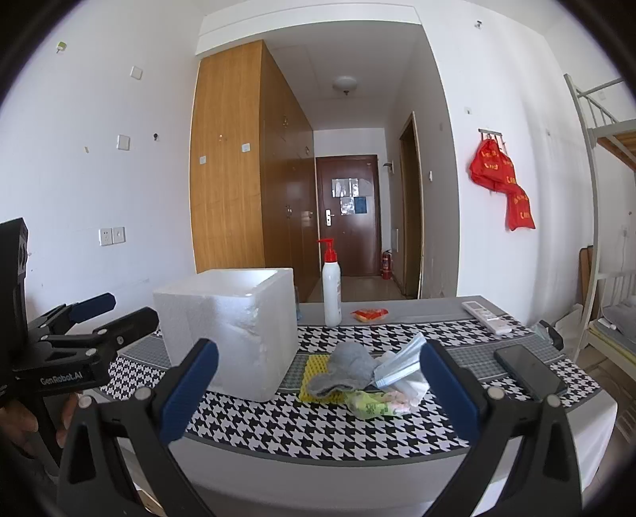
**Question:** What depth would a depth sensor at the camera report for the point at column 306, row 122 (m)? Format: JSON
**Answer:** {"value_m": 3.07}

**Question:** What depth would a depth sensor at the camera report for the point at column 201, row 158 (m)? Format: JSON
**Answer:** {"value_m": 1.53}

**Question:** What depth would a depth sensor at the camera report for the point at column 121, row 220 (m)? Format: JSON
**Answer:** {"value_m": 0.97}

